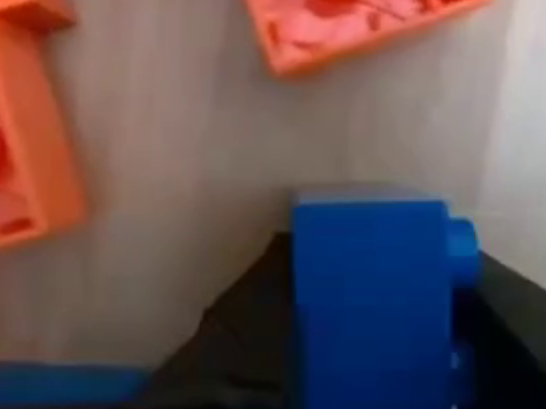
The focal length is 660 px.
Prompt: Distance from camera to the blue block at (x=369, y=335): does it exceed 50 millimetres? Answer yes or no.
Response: yes

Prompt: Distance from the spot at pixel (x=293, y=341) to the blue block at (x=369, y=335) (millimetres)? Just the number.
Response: 12

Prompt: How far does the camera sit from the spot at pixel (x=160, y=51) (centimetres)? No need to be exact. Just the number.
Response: 10

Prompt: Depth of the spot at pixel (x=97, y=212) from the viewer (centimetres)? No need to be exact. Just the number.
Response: 11

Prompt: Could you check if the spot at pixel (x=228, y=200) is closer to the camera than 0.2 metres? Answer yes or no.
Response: yes

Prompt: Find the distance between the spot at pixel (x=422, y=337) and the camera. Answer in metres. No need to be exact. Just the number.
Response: 0.08

